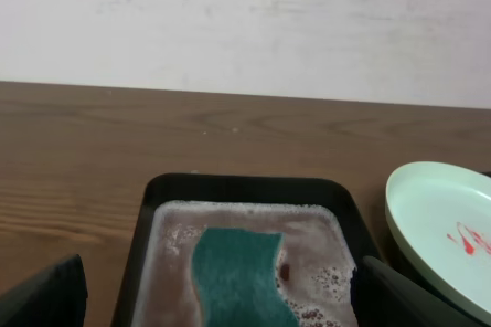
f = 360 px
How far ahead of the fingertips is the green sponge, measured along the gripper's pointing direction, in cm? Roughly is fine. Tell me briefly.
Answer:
About 9 centimetres.
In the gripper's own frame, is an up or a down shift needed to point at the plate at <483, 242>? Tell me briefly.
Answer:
You'd move down.
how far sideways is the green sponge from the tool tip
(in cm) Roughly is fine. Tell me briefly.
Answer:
2 centimetres to the right, roughly.
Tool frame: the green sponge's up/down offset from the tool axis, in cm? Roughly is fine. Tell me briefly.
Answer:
It's 13 centimetres down.
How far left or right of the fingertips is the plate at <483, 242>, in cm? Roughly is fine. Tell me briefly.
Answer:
Approximately 23 centimetres to the right.
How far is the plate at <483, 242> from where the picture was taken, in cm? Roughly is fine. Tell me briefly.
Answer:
About 31 centimetres from the camera.
